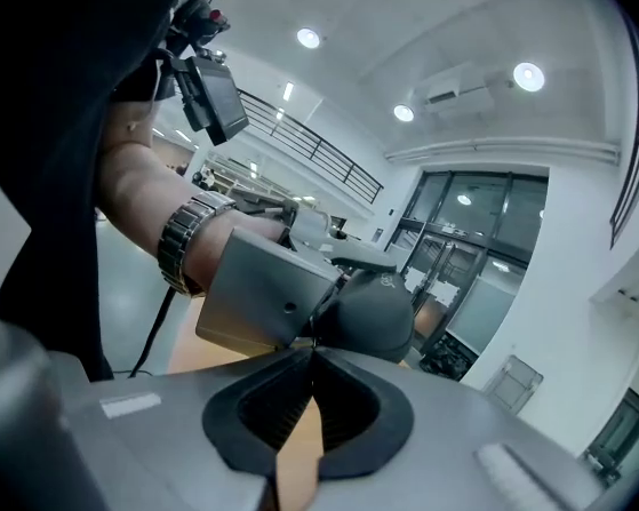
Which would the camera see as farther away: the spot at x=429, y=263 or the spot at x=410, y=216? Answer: the spot at x=410, y=216
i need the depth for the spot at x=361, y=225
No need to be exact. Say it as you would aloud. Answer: five hundred fifty-four centimetres
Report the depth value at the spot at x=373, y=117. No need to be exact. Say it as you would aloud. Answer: four hundred sixteen centimetres
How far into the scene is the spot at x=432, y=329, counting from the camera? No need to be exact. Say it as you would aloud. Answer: two hundred eighty-five centimetres
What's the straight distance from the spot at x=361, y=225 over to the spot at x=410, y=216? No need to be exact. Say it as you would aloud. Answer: one hundred fifty-nine centimetres
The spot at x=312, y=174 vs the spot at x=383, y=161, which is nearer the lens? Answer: the spot at x=312, y=174
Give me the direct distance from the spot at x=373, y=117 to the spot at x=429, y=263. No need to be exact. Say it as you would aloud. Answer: four hundred thirty-one centimetres
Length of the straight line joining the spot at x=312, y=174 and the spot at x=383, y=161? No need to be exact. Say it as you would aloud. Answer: two hundred fifty-seven centimetres
